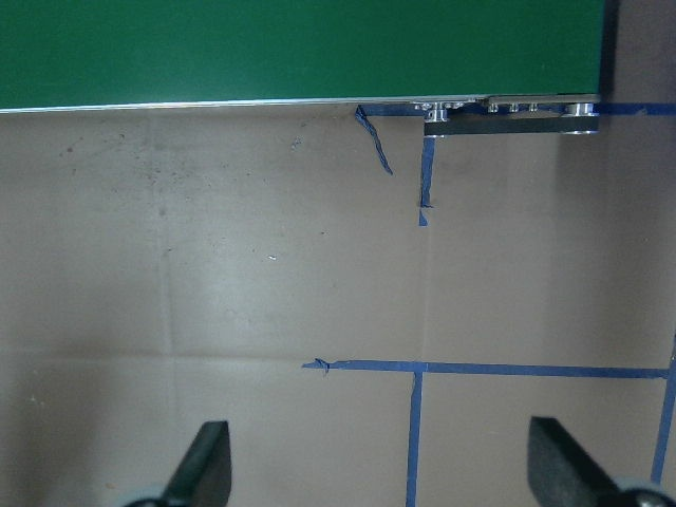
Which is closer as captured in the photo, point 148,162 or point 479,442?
point 148,162

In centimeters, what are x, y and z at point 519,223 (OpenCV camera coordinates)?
(15.6, -2.4, 43.5)

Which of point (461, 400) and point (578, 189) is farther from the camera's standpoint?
point (461, 400)

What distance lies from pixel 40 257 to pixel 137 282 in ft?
0.323

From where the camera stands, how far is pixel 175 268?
0.466 metres

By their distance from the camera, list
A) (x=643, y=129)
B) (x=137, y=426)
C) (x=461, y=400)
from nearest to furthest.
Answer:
(x=643, y=129), (x=461, y=400), (x=137, y=426)

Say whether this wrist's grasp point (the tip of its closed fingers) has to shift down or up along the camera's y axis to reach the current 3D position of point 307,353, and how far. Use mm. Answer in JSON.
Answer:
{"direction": "down", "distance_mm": 40}

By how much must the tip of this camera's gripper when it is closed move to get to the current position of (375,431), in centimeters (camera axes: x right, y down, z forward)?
(2.0, 12.1, 32.8)

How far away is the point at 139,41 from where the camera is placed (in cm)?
35.7

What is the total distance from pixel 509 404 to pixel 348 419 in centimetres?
15.8

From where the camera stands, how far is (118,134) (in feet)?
1.450

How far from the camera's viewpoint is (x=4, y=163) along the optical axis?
45.5 cm

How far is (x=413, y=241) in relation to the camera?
0.445 meters

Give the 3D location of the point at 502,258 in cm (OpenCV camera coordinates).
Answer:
(14.3, 0.7, 44.3)

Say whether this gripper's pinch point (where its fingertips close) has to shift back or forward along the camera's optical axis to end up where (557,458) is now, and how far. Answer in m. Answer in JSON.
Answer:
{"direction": "back", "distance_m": 0.034}

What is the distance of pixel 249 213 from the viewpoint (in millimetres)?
450

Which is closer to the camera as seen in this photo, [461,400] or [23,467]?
[461,400]

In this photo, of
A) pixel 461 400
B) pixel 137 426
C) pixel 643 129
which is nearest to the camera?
pixel 643 129

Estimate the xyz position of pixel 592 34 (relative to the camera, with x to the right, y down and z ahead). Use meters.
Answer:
(0.171, -0.149, 0.336)

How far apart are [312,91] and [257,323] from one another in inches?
9.00

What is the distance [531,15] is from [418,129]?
123mm

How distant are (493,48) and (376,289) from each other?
8.88 inches

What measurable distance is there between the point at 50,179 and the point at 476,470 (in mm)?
500

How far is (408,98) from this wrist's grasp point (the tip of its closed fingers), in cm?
25.8

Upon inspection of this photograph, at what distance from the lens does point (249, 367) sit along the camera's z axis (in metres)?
0.482

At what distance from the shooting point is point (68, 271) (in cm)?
47.4

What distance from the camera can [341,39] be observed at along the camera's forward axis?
348 millimetres
